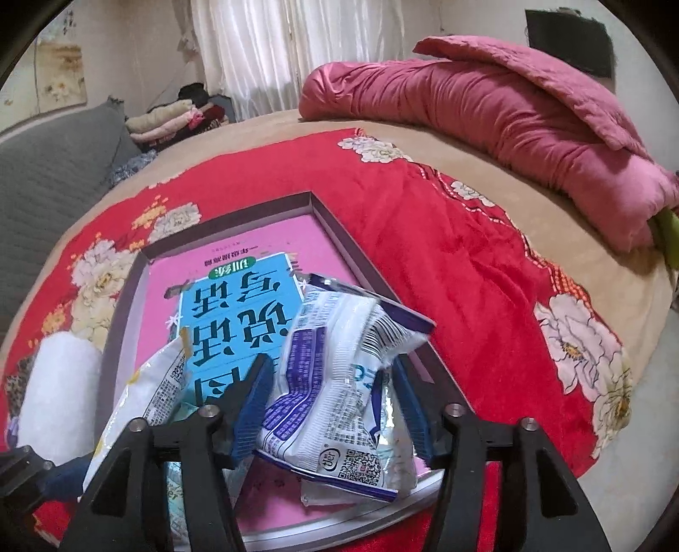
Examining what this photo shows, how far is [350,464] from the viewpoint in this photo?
0.08 meters

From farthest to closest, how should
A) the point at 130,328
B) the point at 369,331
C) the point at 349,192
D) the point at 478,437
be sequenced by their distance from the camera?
the point at 349,192
the point at 130,328
the point at 369,331
the point at 478,437

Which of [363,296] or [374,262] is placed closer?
[363,296]

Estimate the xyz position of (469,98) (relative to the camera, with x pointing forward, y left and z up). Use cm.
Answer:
(41.1, -30.4, 43.3)

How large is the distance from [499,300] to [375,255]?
11.5 cm

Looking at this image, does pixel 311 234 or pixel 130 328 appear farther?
pixel 311 234

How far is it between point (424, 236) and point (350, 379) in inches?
7.29

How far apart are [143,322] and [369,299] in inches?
8.77

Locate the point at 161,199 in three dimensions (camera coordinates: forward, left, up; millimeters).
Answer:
(460, 382, 202)

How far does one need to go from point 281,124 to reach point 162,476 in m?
1.17

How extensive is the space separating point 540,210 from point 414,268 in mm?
271

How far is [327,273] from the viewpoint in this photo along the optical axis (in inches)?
8.96

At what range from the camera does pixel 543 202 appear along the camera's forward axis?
0.30m

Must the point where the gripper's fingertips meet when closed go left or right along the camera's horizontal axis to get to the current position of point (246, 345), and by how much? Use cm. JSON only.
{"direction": "left", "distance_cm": 6.5}

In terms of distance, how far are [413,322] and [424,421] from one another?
0.196ft

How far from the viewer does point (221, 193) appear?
0.42 meters

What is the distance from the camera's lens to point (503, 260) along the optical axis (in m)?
0.22

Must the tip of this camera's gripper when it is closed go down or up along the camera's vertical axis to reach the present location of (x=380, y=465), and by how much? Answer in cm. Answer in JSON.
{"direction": "down", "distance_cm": 2.7}

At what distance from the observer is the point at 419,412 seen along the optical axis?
79mm

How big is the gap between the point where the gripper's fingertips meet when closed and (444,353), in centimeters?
7.5

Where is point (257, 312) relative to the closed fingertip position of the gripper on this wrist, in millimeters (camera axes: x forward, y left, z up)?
(73, 62, 19)

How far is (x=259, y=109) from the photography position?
212.2 centimetres

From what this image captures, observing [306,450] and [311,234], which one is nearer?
[306,450]

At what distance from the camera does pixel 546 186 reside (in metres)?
0.33

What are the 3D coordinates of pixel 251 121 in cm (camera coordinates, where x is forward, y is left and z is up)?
(120.3, 46.9, 95.6)

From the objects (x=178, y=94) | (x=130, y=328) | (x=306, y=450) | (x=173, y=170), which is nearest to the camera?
(x=306, y=450)

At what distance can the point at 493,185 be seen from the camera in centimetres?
34.8
